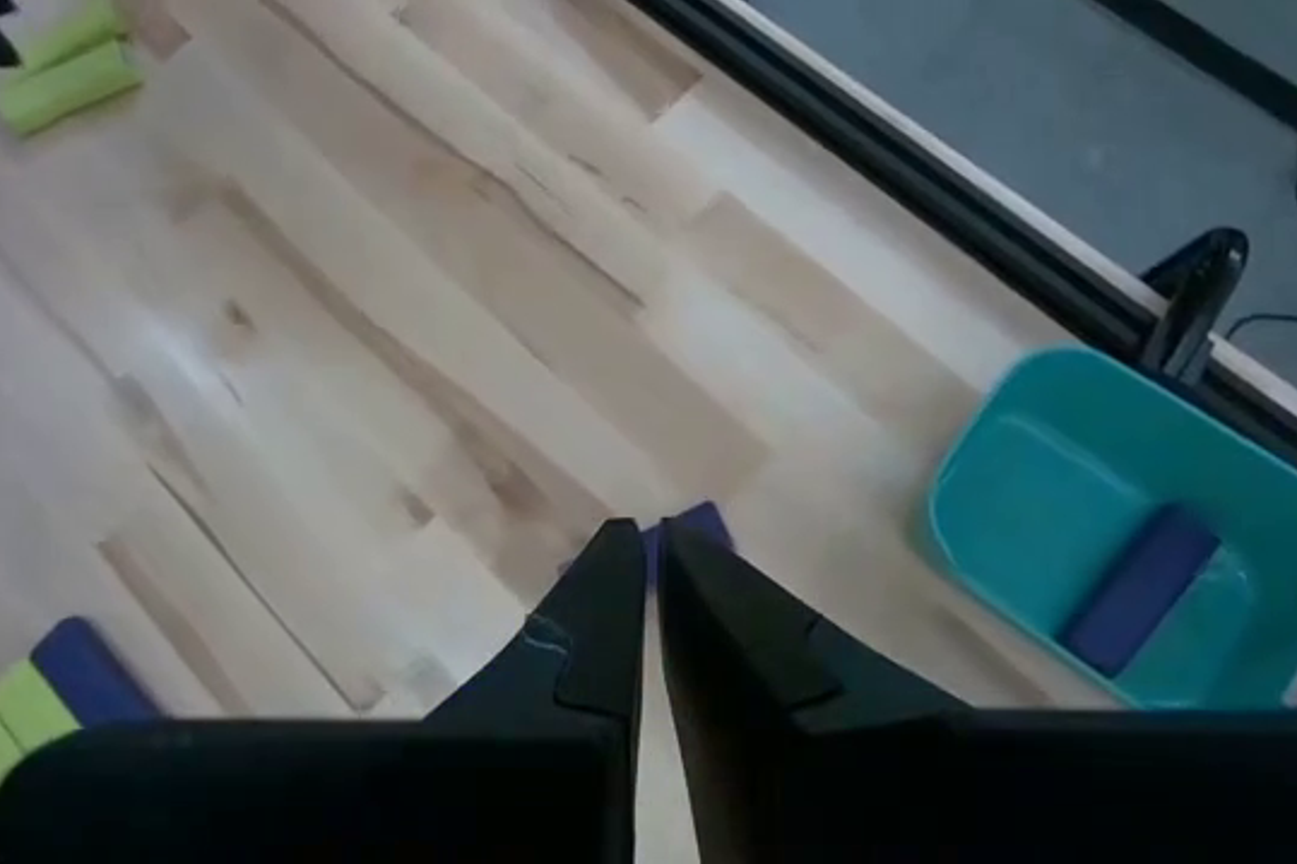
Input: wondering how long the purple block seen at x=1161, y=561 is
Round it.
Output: about 3 inches
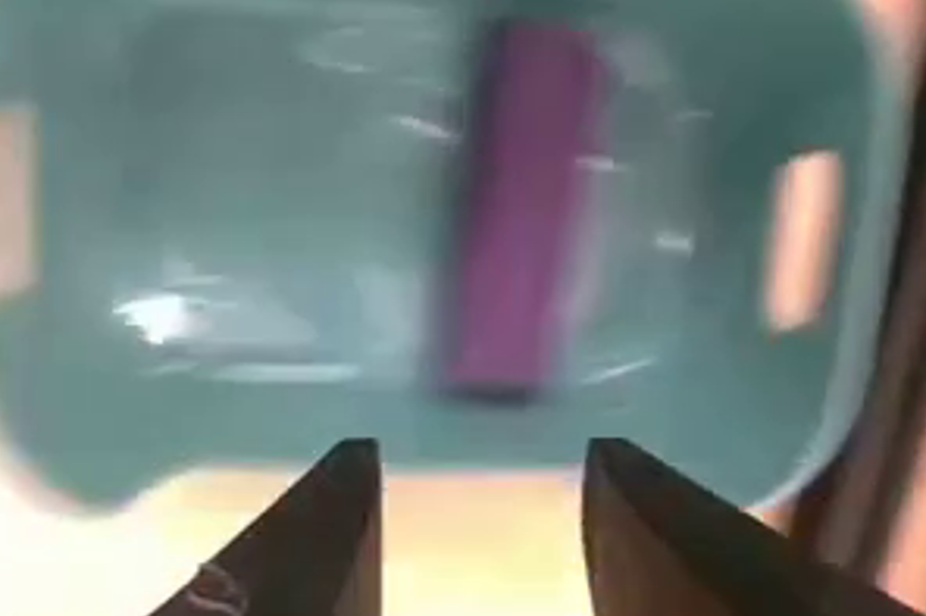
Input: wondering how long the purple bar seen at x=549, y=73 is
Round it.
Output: about 3 inches
